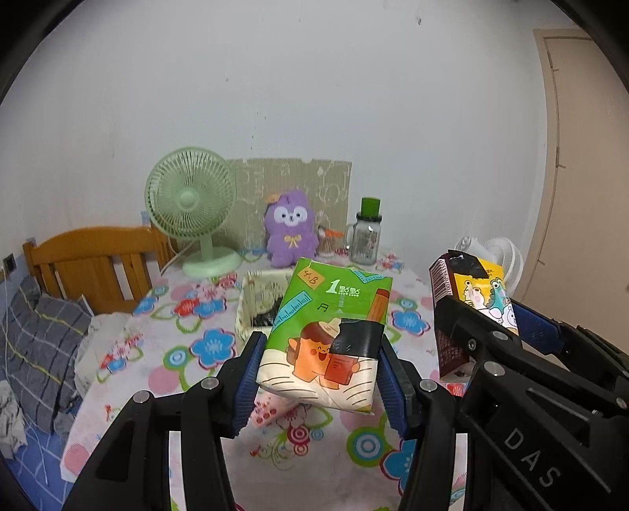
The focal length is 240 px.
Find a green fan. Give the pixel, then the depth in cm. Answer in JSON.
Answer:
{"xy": [192, 207], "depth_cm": 44.9}

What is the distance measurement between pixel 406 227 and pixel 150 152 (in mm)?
894

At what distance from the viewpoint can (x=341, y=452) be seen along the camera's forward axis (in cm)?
22.4

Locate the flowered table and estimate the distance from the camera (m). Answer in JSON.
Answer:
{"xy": [205, 353], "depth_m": 0.351}

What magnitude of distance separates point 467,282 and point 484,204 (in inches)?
38.52

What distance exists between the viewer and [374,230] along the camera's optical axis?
0.64 m

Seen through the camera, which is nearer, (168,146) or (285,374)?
(285,374)

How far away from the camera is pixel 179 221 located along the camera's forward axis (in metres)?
0.46

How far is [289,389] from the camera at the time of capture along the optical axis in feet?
0.30

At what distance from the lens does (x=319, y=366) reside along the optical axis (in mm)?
97

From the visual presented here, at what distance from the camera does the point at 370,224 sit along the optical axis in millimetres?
632

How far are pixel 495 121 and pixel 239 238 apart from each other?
3.672ft

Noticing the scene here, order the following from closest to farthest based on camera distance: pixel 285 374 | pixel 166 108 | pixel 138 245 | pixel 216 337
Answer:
pixel 285 374
pixel 216 337
pixel 166 108
pixel 138 245

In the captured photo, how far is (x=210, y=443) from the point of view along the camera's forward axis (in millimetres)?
48

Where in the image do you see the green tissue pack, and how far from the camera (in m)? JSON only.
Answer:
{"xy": [328, 333], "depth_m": 0.105}

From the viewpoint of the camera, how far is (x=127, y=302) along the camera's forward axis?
72.2 cm

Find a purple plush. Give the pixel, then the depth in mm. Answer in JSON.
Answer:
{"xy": [290, 228], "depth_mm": 627}

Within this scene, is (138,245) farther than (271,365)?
Yes

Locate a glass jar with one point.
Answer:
(365,235)

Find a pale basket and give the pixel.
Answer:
(252,299)

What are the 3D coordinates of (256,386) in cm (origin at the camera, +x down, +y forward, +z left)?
(4.8, 9.3, 2.6)

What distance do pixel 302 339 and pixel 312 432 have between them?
0.714ft

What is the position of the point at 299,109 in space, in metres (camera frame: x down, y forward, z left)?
(-0.478, 0.580, 0.050)
